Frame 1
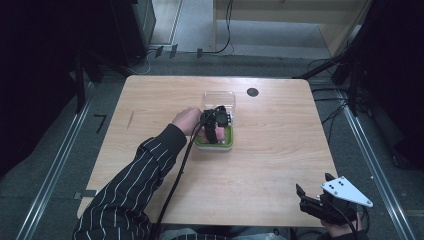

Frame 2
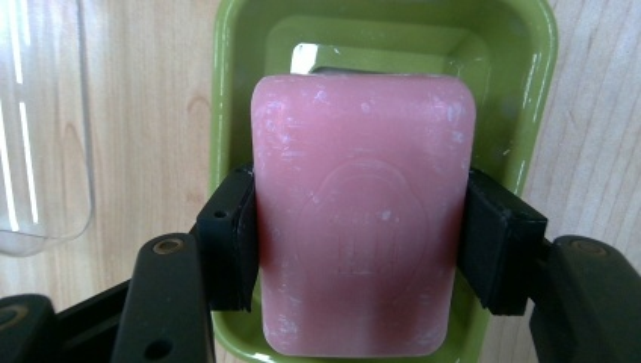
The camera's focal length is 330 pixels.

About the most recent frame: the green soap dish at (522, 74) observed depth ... 86 mm.
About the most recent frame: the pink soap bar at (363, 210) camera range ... 69 mm.
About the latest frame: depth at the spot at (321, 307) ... 76 mm.
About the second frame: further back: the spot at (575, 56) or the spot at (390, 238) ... The spot at (575, 56).
